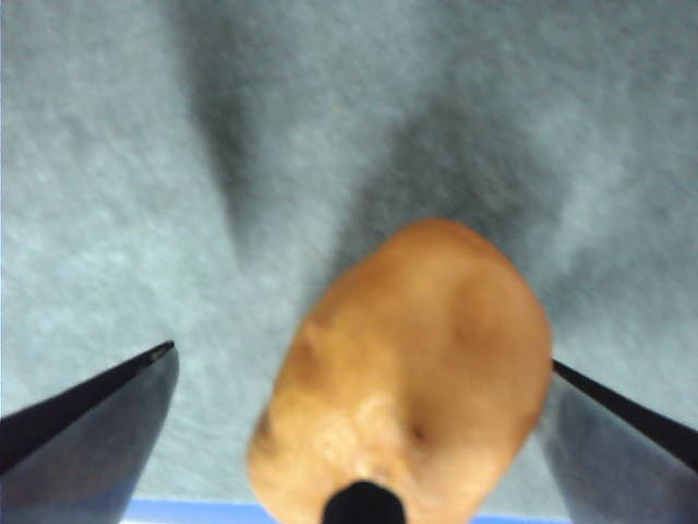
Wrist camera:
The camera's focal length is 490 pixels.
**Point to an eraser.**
I can't see the eraser here.

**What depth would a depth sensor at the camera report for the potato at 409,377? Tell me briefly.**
Roughly 9.3 centimetres.

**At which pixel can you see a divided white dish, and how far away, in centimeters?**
I don't see the divided white dish anywhere in the frame.

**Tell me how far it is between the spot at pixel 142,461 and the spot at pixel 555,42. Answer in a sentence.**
I get 13.1 centimetres.

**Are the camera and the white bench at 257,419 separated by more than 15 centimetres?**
I can't tell, because I don't see any white bench.

